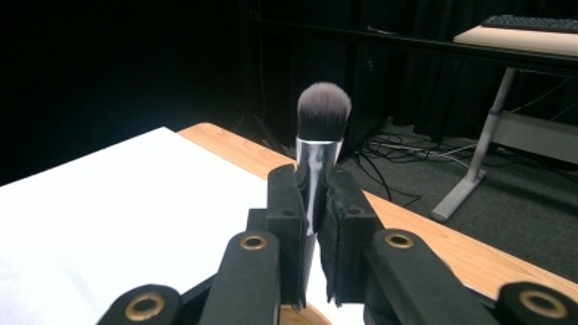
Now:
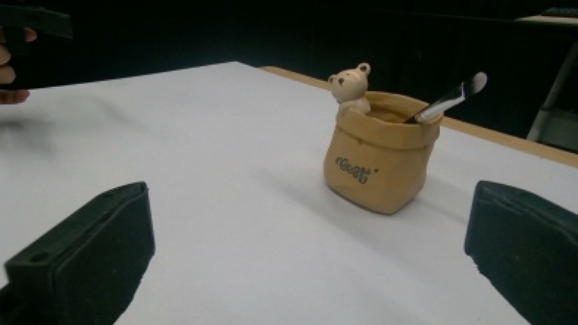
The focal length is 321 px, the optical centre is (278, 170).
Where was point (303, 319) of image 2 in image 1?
out of view
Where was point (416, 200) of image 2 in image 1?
out of view
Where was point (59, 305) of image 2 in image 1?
on the gripper
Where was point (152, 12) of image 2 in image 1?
[76, 51]
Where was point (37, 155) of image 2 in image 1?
out of view
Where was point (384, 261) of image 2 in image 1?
out of view
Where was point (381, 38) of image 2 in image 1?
[331, 51]
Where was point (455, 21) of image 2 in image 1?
[399, 42]
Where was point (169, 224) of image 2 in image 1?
out of view
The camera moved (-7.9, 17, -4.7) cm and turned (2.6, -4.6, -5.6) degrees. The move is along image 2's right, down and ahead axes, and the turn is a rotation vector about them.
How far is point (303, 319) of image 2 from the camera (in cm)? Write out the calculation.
Match in image 1: out of view, so can't triangulate
Depth by eye ≈ 17.5 cm
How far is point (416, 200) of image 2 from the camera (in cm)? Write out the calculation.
Match in image 1: out of view, so can't triangulate
Depth by eye ≈ 27.6 cm
